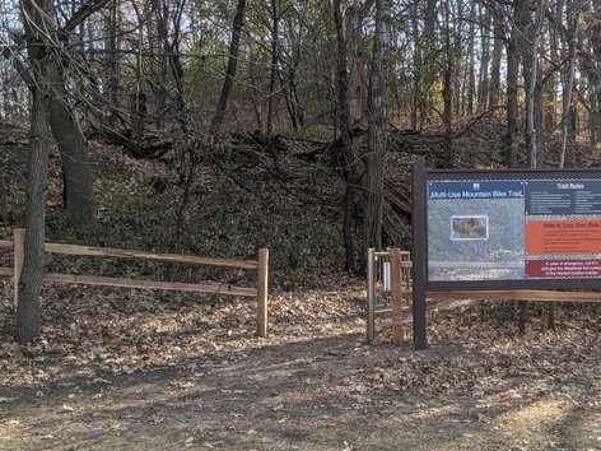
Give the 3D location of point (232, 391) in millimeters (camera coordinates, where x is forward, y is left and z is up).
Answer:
(7744, 674, -1662)

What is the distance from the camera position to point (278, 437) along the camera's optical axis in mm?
6166

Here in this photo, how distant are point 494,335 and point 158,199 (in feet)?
28.1

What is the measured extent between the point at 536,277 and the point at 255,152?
963cm

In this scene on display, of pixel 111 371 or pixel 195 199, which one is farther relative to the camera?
pixel 195 199

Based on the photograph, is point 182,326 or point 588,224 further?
point 182,326

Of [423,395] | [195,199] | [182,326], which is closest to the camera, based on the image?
[423,395]

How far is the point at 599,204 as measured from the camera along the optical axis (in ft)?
30.6

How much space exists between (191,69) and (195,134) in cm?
268

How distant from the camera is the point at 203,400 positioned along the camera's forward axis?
7.42 meters

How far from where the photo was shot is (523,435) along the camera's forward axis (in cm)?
614

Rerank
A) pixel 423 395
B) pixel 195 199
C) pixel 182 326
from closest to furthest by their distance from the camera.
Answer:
pixel 423 395
pixel 182 326
pixel 195 199

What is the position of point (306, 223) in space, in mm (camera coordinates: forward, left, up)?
(17058, -138, 40)

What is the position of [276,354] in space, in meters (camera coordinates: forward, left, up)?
(9.50, 0.28, -1.59)

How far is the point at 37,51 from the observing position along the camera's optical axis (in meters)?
9.26

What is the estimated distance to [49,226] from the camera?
1488 cm

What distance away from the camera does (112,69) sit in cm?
1110

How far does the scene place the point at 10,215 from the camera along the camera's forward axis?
600 inches

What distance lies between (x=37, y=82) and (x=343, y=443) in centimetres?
550

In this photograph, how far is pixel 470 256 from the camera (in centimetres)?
932

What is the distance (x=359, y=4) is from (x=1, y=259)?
28.1 ft

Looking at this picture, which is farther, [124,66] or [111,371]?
[124,66]

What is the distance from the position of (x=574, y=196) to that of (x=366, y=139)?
683cm
